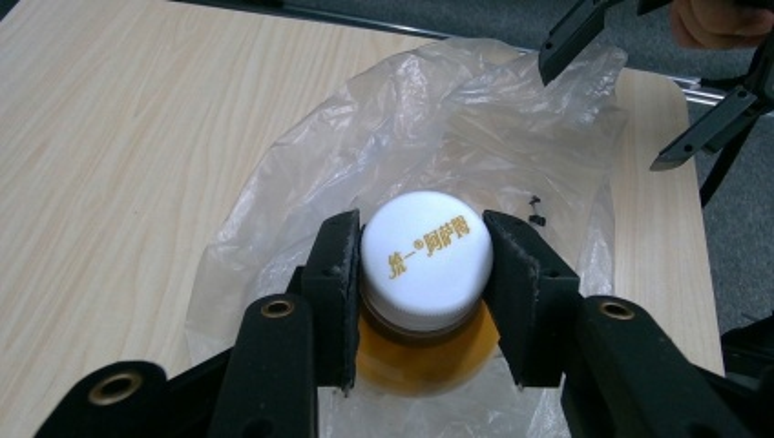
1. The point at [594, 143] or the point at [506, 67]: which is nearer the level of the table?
point at [594, 143]
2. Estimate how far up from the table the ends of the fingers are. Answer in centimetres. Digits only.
14.3
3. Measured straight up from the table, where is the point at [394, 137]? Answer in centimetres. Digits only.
6.0
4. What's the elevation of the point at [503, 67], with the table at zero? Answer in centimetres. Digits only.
6.8
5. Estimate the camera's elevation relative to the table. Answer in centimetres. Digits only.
24.9
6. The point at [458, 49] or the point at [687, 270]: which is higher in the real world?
point at [458, 49]
